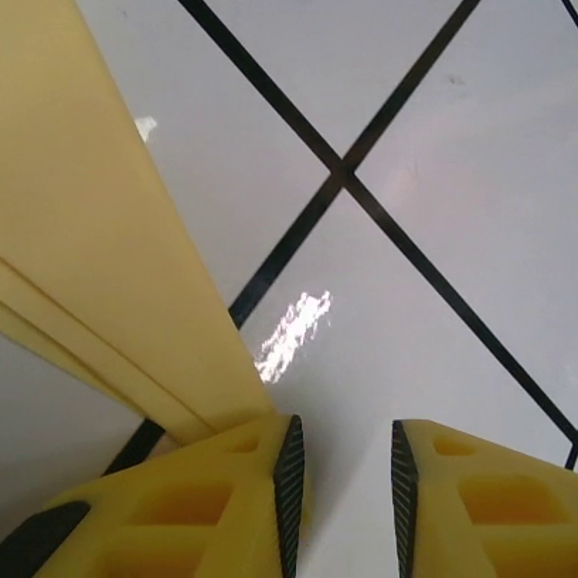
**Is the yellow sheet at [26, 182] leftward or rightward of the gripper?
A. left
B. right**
A.

